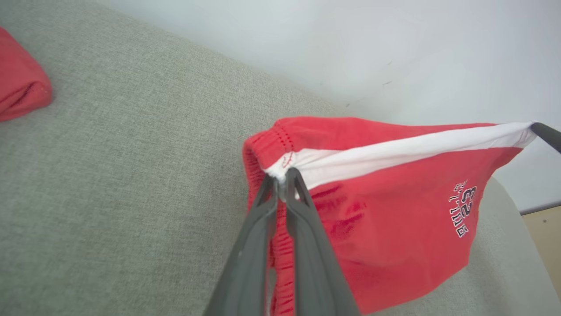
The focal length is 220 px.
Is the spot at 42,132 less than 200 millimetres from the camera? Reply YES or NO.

YES.

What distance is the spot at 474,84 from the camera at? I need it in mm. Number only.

420

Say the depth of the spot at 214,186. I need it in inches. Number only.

5.9

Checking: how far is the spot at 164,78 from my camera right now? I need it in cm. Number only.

17.9

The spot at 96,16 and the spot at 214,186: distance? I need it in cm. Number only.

20.1

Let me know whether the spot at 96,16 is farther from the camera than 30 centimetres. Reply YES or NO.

NO.

